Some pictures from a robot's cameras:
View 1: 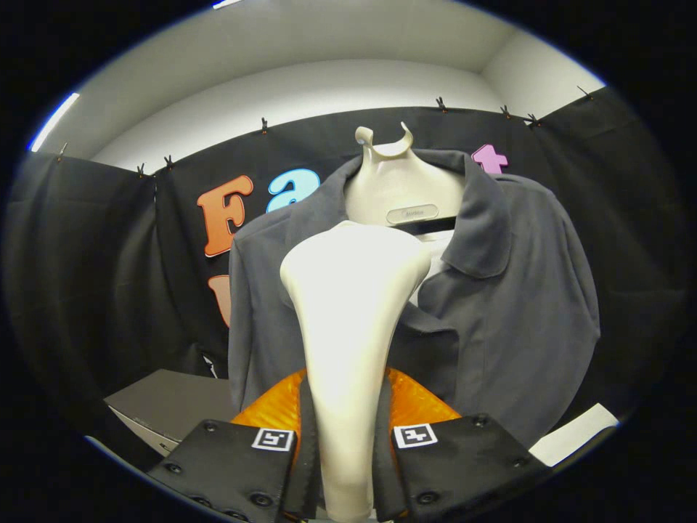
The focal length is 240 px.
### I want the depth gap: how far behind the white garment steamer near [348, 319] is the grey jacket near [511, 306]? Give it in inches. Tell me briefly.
About 3.2 inches further away.

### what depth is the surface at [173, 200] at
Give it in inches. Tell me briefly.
37.2 inches.

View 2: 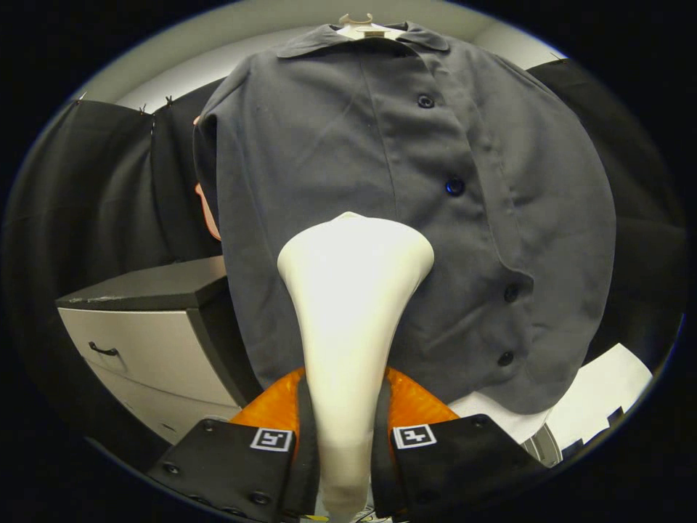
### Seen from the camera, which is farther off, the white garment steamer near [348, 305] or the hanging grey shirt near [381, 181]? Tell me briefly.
The hanging grey shirt is more distant.

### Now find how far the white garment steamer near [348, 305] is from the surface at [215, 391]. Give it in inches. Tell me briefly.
roughly 10.1 inches

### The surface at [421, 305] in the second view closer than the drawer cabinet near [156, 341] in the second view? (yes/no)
Yes.

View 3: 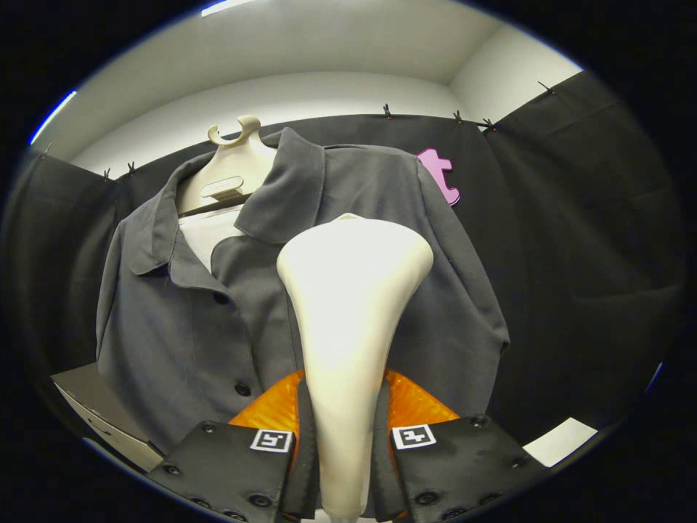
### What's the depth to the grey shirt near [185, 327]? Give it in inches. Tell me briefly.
Maybe 6.7 inches.

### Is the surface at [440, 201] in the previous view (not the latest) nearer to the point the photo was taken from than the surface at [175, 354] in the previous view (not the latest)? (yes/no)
Yes.

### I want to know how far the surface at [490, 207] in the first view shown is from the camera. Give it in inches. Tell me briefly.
It's about 7.7 inches away.

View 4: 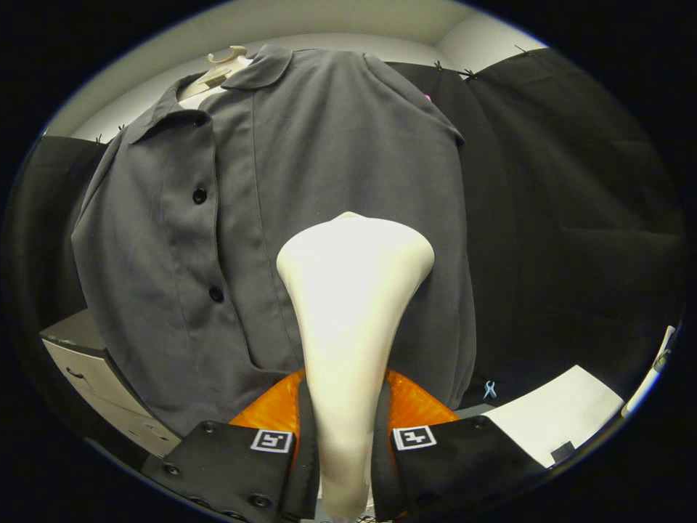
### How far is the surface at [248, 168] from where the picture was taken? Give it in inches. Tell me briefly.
Roughly 7.1 inches.

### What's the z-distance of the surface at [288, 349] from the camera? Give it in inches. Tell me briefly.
The camera is 7.2 inches from the surface at [288, 349].

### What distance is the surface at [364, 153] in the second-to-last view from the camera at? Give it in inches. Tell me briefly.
I'd say 8.7 inches.

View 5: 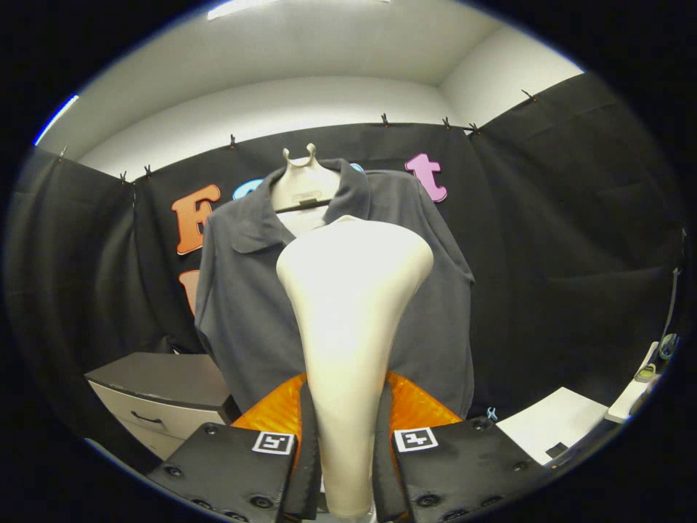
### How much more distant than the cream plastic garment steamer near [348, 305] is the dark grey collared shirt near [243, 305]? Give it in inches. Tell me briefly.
9.4 inches.

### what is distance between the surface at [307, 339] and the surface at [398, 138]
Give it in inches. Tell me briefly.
Best guess: 50.6 inches.

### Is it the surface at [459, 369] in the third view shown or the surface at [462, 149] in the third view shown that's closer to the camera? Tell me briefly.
The surface at [459, 369] in the third view shown, by the look of it.

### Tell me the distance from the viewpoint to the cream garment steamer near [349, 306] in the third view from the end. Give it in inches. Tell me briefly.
Depth: 4.5 inches.

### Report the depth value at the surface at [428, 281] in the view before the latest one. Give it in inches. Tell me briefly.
The depth is 7.3 inches.

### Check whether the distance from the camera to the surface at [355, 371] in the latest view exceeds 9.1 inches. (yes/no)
No.

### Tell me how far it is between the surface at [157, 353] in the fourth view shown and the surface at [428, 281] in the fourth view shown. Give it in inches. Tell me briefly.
~11.8 inches

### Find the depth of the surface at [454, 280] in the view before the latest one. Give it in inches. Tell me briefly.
7.3 inches, roughly.

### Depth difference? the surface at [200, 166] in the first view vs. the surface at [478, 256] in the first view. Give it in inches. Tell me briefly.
I'd say 28.9 inches.

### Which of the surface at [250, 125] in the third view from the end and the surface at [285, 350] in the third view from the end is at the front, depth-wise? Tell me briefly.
That would be the surface at [285, 350] in the third view from the end.

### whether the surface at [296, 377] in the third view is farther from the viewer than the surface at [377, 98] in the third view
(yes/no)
No.

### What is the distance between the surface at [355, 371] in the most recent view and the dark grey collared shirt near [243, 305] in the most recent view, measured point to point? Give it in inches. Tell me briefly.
Around 12.2 inches.

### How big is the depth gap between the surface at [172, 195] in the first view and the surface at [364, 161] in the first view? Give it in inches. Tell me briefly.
The gap is 27.0 inches.

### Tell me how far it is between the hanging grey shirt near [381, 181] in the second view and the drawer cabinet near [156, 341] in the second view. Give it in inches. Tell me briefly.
~12.9 inches

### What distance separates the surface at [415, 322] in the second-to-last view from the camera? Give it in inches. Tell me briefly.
It's roughly 7.4 inches from the lens.

